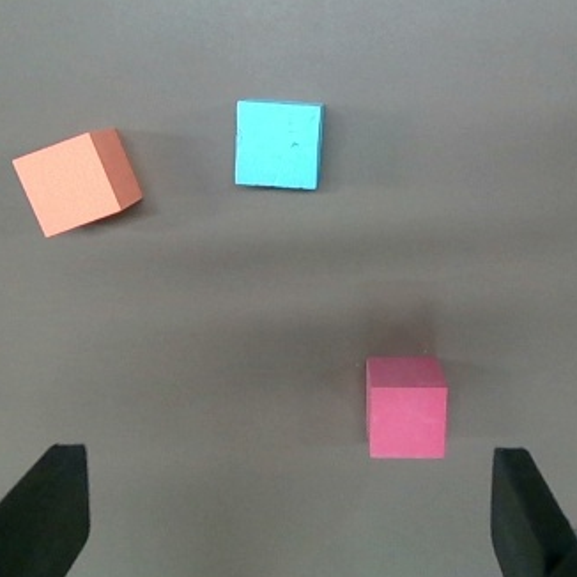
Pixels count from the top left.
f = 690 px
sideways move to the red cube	Right by 6.2cm
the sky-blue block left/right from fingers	Left by 3.0cm
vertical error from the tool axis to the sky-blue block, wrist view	Up by 7.6cm
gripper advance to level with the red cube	34.6cm
